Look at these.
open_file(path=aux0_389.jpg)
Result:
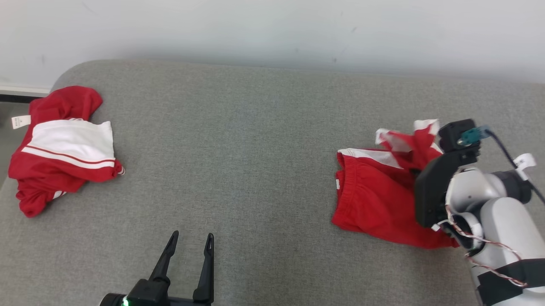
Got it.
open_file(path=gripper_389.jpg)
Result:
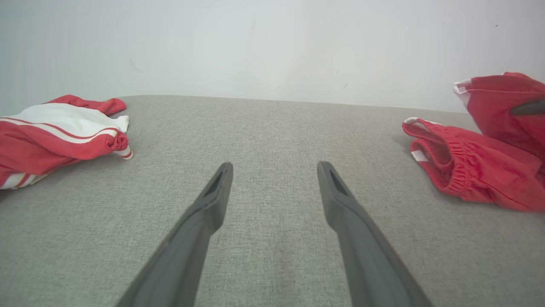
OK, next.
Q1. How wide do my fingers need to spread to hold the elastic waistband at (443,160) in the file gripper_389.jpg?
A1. 52 millimetres

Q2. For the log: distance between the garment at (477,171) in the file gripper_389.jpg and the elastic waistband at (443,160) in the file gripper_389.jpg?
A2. 34 millimetres

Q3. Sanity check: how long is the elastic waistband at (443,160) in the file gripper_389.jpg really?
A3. 109 millimetres

